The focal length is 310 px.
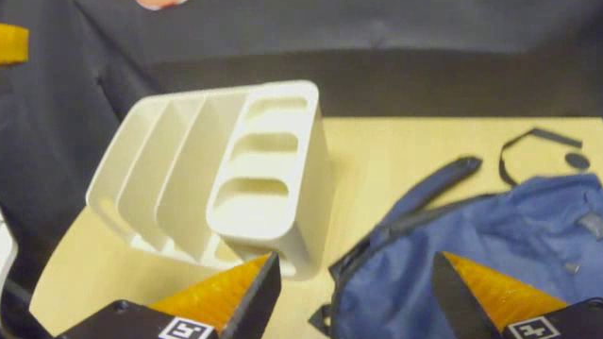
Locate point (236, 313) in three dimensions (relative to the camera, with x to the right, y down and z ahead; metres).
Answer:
(-0.024, 0.056, 0.095)

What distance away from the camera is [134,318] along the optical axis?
77 mm

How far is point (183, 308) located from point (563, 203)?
1.475ft

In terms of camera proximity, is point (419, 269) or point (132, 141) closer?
point (419, 269)

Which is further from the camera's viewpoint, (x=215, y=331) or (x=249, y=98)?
(x=249, y=98)

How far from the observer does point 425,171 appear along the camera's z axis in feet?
1.719

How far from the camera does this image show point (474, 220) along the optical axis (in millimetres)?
353

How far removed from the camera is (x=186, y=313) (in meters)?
0.093

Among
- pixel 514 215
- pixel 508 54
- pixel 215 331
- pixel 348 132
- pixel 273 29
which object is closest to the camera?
pixel 215 331

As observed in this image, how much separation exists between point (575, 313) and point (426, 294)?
0.286 meters

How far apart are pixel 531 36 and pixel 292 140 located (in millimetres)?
463

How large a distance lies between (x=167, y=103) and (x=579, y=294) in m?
0.680

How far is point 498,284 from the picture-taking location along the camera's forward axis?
0.098 m

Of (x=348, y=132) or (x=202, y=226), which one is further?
(x=348, y=132)

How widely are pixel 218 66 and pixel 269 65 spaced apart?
0.461 ft

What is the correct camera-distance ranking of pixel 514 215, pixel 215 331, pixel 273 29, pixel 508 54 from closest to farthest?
pixel 215 331
pixel 514 215
pixel 508 54
pixel 273 29

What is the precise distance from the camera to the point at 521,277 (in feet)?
0.892

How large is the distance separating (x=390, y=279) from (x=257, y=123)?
0.289 metres

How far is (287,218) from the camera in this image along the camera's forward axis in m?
0.312

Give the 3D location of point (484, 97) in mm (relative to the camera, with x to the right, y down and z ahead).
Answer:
(365, -163, 533)

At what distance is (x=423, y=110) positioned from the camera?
24.06 inches

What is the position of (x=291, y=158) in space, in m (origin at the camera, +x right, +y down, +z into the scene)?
(-0.013, -0.017, 0.395)

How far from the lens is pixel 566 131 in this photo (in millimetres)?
478
